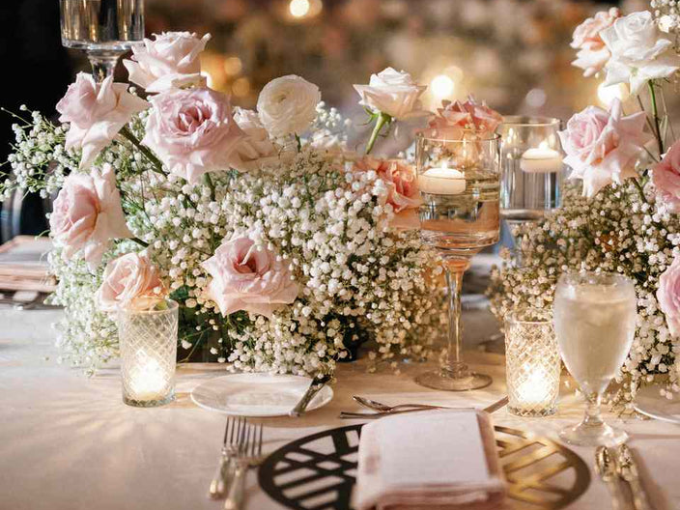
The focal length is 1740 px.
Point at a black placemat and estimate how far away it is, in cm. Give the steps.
Location: (335, 475)
Edges: (258, 475), (590, 475)
Apparent size = 590 - 258 = 332 px
True size ~ 37.1 cm
Distance from the camera = focal length * true size / apparent size = 1740 * 37.1 / 332 = 194.4 cm
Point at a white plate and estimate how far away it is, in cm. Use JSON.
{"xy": [676, 413], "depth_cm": 216.7}
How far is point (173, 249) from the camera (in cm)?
226.8
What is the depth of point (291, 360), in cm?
226.2
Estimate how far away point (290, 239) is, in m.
2.27
